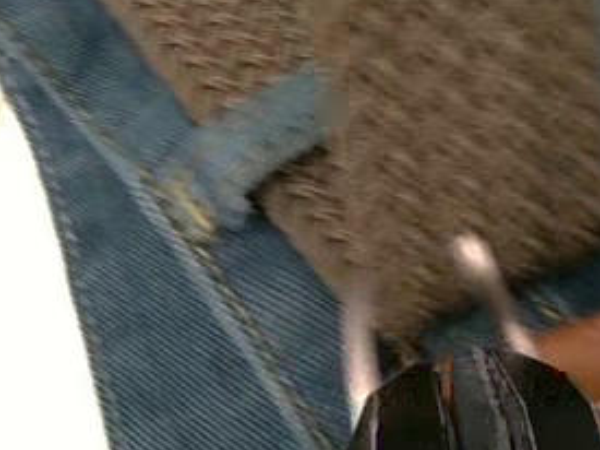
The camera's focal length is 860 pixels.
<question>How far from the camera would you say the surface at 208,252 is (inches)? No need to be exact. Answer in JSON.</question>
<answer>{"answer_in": 5}</answer>
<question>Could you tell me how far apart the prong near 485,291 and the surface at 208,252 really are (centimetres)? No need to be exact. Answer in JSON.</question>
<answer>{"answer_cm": 5}</answer>
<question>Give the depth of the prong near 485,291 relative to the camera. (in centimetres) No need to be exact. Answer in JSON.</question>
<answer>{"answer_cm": 9}</answer>
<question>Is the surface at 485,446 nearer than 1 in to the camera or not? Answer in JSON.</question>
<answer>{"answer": false}</answer>
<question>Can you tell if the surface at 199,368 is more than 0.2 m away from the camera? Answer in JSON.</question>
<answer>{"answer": false}</answer>
